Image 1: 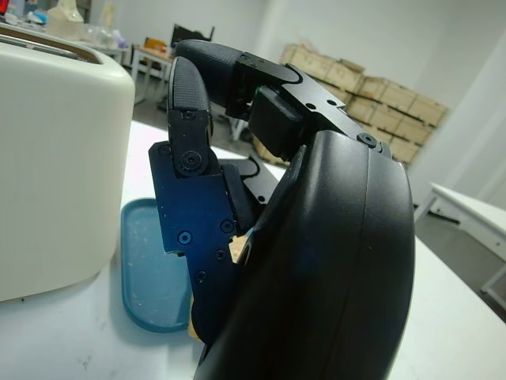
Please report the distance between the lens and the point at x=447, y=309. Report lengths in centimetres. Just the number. 35.5
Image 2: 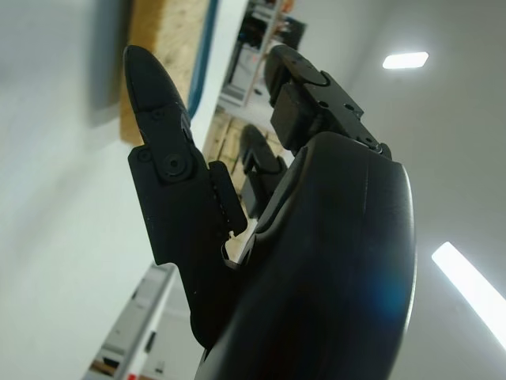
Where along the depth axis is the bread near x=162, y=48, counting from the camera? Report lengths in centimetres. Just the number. 14.7
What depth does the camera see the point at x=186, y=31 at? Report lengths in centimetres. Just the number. 17.2
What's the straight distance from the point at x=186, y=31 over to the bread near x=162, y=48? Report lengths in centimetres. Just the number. 3.8
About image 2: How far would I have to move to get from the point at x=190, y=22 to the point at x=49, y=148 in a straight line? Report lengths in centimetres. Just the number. 12.8
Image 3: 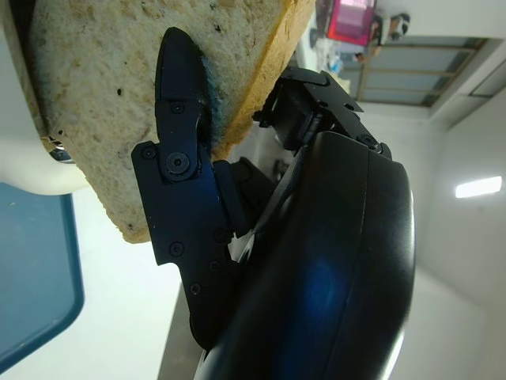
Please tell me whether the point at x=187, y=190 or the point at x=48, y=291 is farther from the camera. point at x=48, y=291
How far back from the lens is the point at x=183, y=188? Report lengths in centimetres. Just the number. 7.4
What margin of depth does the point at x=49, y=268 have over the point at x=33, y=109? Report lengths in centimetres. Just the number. 19.7
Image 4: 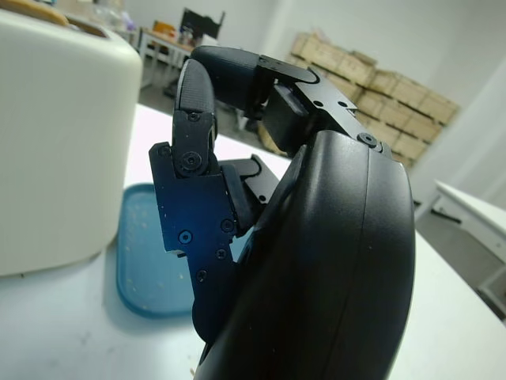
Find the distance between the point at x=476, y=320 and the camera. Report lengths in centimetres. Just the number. 35.3
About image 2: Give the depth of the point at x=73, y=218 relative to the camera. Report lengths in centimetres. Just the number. 19.3
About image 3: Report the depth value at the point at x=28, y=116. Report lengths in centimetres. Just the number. 11.5
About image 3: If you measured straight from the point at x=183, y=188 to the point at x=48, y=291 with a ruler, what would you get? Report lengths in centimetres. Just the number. 37.4
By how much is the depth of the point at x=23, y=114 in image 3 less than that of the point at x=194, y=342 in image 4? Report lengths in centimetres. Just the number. 6.6
